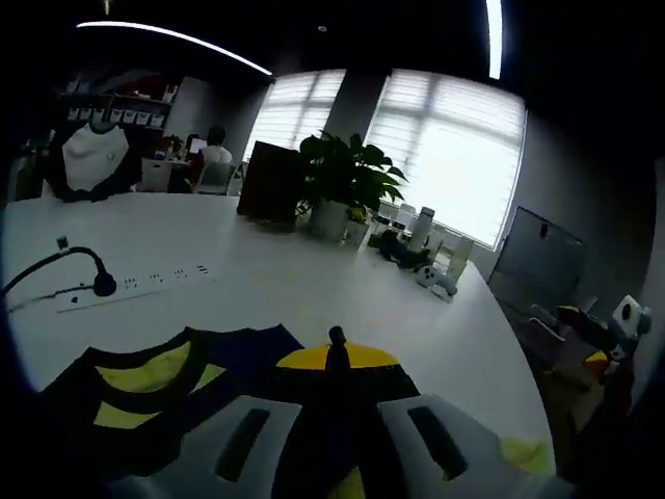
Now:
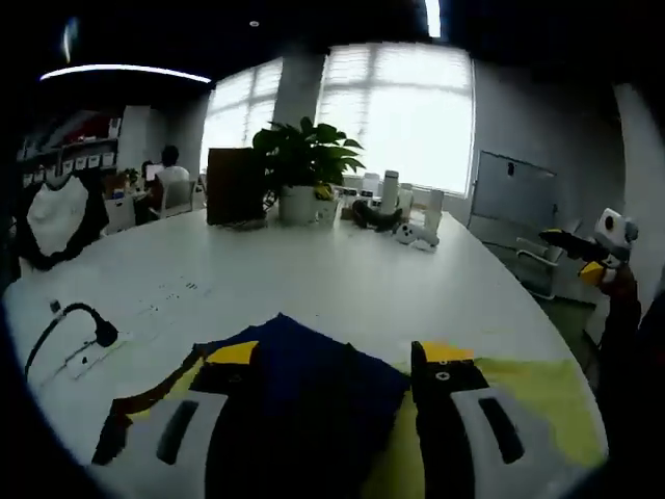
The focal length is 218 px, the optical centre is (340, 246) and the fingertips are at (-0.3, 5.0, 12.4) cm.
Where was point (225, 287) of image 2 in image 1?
[234, 281]
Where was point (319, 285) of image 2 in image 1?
[329, 308]
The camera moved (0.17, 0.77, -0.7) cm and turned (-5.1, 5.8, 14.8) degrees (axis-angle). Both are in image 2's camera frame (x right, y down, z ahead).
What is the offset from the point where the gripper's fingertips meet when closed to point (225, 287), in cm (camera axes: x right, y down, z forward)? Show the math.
Match in image 1: (234, 281)
Lens distortion: too large to triangulate
Depth ≈ 30.0 cm
Right of the camera ≈ -17.6 cm
Down from the camera ≈ 6.3 cm
From the fingertips = (right, down, depth) - fingertips = (-17.6, 6.3, 30.0) - (-0.3, 5.0, 12.4) = (-17.3, 1.3, 17.6) cm
Would closing now pinch that exact spot? no
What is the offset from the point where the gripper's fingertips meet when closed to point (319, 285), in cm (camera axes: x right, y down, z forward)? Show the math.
Match in image 1: (329, 308)
Lens distortion: small
With the camera's turn undone = (329, 308) rotated by (5.1, -5.8, -14.8) degrees = (321, 292)
Shift in y = 292 - 285 = 7 px, too small to triangulate
Depth ≈ 34.2 cm
Right of the camera = (x - centre x) × depth / focal length = (319 - 340) × 34.2 / 218 = -3.3 cm
Down from the camera = (y - centre y) × depth / focal length = (285 - 246) × 34.2 / 218 = 6.1 cm
From the fingertips = (right, down, depth) - fingertips = (-3.3, 6.1, 34.2) - (-0.3, 5.0, 12.4) = (-3.0, 1.1, 21.8) cm
Would closing now pinch that exact spot? no
